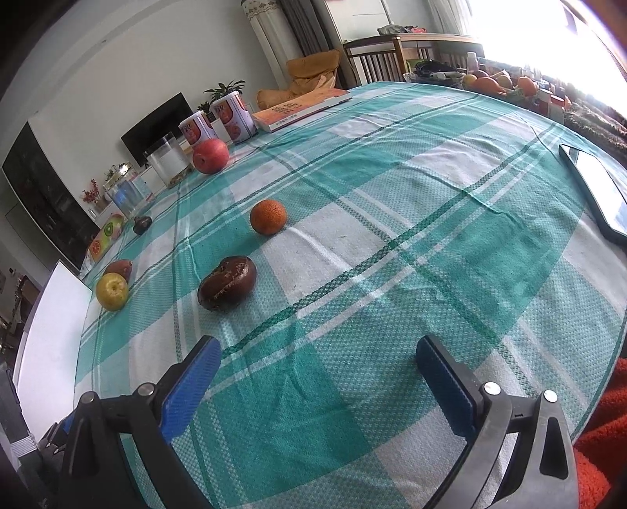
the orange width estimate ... 0.03 meters.
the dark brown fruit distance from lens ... 0.15 meters.
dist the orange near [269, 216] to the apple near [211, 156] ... 0.26 meters.
